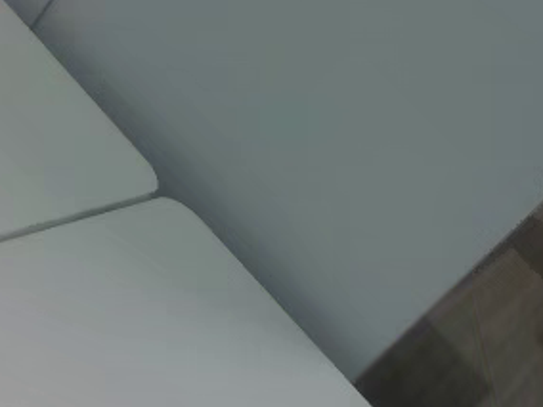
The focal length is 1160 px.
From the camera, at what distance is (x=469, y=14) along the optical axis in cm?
79.6

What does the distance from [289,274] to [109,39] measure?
23.8 cm

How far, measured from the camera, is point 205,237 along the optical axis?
2.861ft

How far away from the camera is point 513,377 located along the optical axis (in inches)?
106.99

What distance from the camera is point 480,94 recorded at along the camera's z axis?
803 mm

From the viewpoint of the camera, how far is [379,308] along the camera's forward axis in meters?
0.862

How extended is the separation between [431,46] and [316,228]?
0.161 metres

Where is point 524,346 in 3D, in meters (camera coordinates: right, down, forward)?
(0.612, 0.346, 2.891)

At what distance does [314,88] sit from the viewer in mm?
855

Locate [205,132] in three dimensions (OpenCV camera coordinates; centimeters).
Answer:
(-5.1, -5.5, 90.2)

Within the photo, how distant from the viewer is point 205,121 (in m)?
0.900

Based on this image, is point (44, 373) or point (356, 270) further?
point (356, 270)

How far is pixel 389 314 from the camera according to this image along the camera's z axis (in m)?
0.860

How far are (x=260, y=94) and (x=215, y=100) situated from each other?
0.040 metres

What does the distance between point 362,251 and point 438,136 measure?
0.104 meters

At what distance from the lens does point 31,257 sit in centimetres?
71.4

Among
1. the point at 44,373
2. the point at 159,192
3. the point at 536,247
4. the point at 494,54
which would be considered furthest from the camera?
the point at 536,247

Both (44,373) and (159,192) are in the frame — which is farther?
(159,192)

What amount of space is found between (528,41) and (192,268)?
10.98 inches

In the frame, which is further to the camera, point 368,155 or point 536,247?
point 536,247

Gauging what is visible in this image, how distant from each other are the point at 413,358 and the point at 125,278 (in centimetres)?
177.5

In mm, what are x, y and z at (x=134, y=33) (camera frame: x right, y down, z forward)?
(-109, -135, 916)

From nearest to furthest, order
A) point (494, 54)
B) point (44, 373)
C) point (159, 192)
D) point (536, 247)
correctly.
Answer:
point (44, 373) → point (494, 54) → point (159, 192) → point (536, 247)
